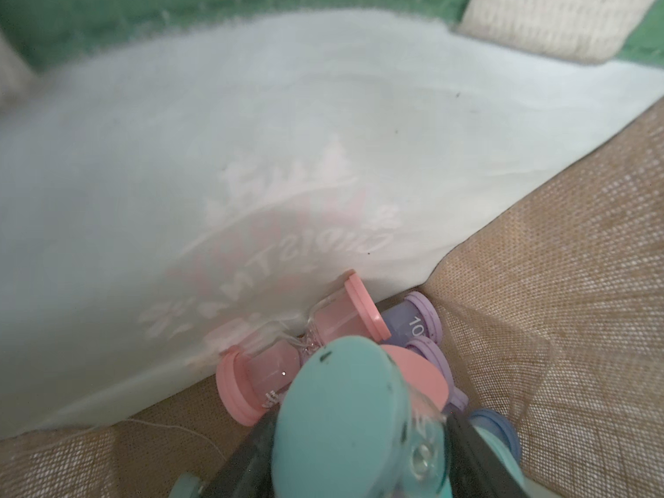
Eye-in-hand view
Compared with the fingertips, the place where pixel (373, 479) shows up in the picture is lower.
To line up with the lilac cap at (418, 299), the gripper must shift right.
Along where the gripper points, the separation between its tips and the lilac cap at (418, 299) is 4.6 in.
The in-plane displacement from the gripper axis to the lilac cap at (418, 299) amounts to 2.2 in right and 1.6 in down.
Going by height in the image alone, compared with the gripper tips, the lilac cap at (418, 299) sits higher.
